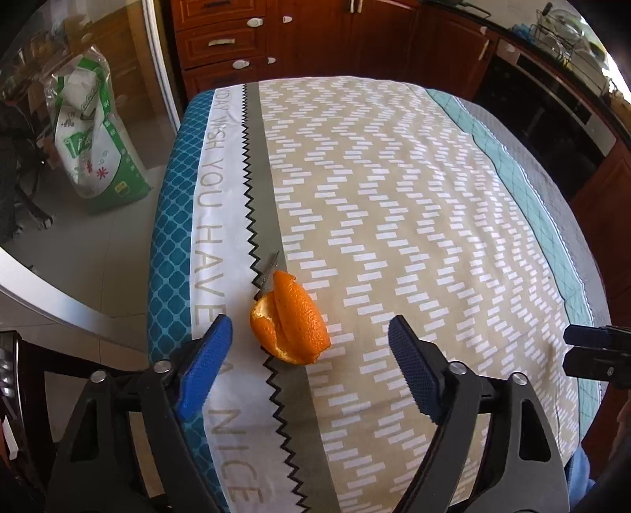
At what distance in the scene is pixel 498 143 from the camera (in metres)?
0.268

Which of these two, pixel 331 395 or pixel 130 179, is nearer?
pixel 331 395

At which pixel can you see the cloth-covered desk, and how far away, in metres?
[394, 190], 0.188 metres

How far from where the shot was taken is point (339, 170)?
19.2cm

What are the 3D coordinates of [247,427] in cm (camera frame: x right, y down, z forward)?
(-3.2, 9.1, 10.3)

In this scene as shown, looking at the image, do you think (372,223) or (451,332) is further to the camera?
(372,223)

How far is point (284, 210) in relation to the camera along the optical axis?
17.0 centimetres

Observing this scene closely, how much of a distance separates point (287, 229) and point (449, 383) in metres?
0.132

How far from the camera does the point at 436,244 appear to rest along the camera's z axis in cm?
16.6

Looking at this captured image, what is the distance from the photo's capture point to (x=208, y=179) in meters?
0.178

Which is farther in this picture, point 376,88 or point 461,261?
point 376,88

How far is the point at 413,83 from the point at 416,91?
1.140 m

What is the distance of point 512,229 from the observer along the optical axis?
0.602 feet

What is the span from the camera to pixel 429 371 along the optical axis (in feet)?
0.229

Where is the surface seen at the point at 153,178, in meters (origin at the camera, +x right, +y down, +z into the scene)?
(-0.640, -0.323, 0.818)

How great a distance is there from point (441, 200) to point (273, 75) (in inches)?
47.43

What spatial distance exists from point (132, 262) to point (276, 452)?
80.2 centimetres

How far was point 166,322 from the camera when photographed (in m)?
0.125

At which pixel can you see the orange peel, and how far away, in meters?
[290,322], 0.114 meters
